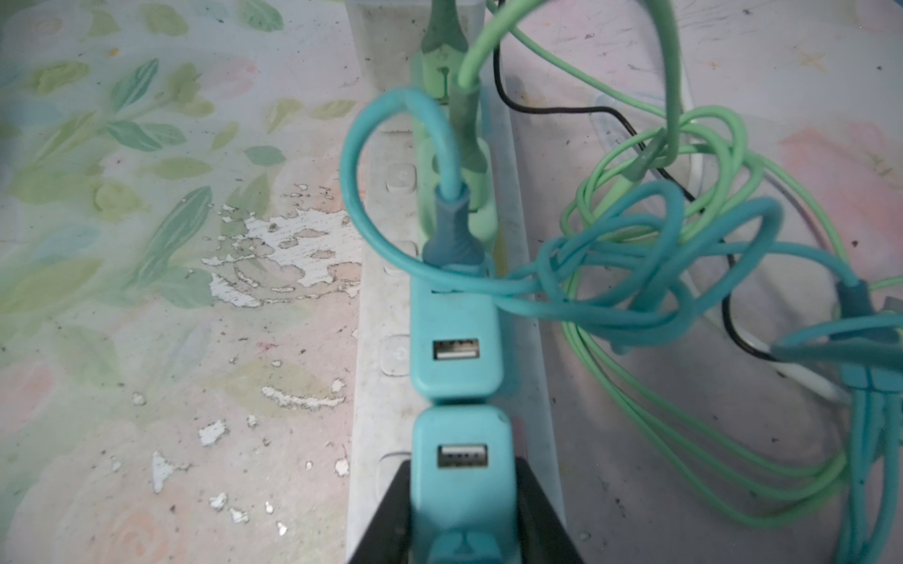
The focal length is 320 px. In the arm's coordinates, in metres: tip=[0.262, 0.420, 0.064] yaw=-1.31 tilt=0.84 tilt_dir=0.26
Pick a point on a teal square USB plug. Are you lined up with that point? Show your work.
Teal square USB plug: pixel (461, 429)
Where the gripper would land, going straight down: (455, 476)
Gap right in the picture ≈ 0.001 m
Gap up in the picture ≈ 0.012 m
Picture right, in the arm's axes = (cos(yaw), sin(yaw)) = (cos(-1.31), sin(-1.31)) = (0.258, -0.966)
Picture up, in the arm's axes = (-sin(yaw), cos(yaw)) = (0.966, 0.258)
Move = gap right × picture right + gap up × picture up = 0.001 × (0.258, -0.966) + 0.012 × (0.966, 0.258) = (0.012, 0.002) m
Target = tip + move = (0.262, 0.420) + (0.012, 0.002) = (0.274, 0.422) m
Distance to move = √(0.012² + 0.002²) = 0.012 m
Lined up (within 0.02 m)? 0.012 < 0.02, so yes
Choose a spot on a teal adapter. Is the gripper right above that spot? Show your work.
Teal adapter: pixel (456, 351)
Where the gripper would land, going straight down: (455, 476)
Gap right in the picture ≈ 0.001 m
Gap up in the picture ≈ 0.030 m
Picture right, in the arm's axes = (cos(yaw), sin(yaw)) = (cos(-1.31), sin(-1.31)) = (0.258, -0.966)
Picture up, in the arm's axes = (-sin(yaw), cos(yaw)) = (0.966, 0.258)
Move = gap right × picture right + gap up × picture up = 0.001 × (0.258, -0.966) + 0.030 × (0.966, 0.258) = (0.029, 0.007) m
Target = tip + move = (0.262, 0.420) + (0.029, 0.007) = (0.291, 0.427) m
Distance to move = √(0.029² + 0.007²) = 0.030 m
Lined up (within 0.02 m)? 0.030 ≥ 0.02, so no
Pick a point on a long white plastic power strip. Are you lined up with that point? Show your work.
Long white plastic power strip: pixel (376, 313)
Where the gripper would land, going straight down: (455, 476)
Gap right in the picture ≈ -0.031 m
Gap up in the picture ≈ 0.052 m
Picture right, in the arm's axes = (cos(yaw), sin(yaw)) = (cos(-1.31), sin(-1.31)) = (0.258, -0.966)
Picture up, in the arm's axes = (-sin(yaw), cos(yaw)) = (0.966, 0.258)
Move = gap right × picture right + gap up × picture up = -0.031 × (0.258, -0.966) + 0.052 × (0.966, 0.258) = (0.042, 0.043) m
Target = tip + move = (0.262, 0.420) + (0.042, 0.043) = (0.304, 0.463) m
Distance to move = √(0.042² + 0.043²) = 0.060 m
Lined up (within 0.02 m)? 0.060 ≥ 0.02, so no
